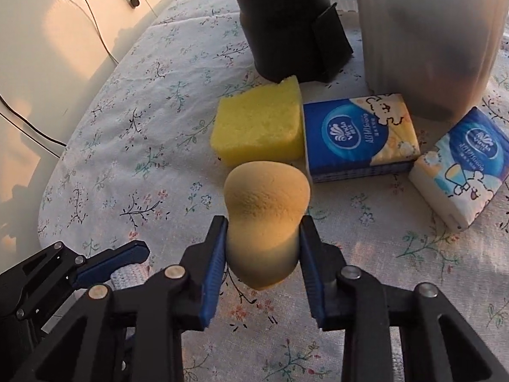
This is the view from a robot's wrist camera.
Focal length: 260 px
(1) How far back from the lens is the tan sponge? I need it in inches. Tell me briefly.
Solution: That's 4.2 inches.
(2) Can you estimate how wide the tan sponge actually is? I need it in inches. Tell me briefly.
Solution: Close to 1.2 inches.
